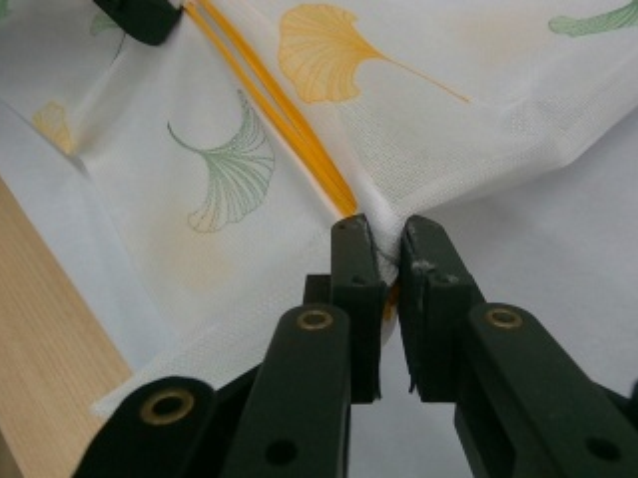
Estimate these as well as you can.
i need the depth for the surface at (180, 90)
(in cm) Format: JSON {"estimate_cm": 21.4}
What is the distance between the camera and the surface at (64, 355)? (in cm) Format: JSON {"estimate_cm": 21.0}
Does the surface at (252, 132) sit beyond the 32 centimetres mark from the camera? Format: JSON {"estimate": false}
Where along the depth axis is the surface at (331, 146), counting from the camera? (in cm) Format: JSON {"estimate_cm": 13.8}
